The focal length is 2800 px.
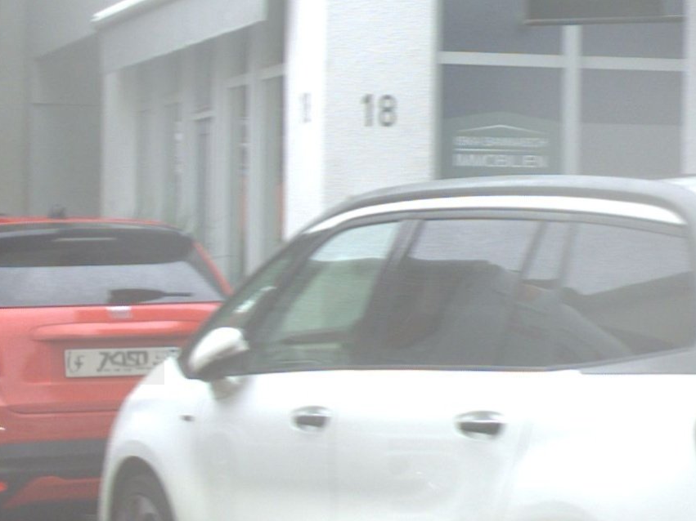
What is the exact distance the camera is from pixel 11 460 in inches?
465

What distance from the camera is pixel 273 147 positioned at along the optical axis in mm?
19305

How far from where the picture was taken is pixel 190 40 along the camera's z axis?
832 inches

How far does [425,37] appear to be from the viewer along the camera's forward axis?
57.5 ft

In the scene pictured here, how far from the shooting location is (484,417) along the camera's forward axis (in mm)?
7724

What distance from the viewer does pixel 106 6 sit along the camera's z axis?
25874 millimetres

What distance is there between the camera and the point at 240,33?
19.5m

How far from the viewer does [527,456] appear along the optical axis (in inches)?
296

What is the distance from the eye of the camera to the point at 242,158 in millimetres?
20392
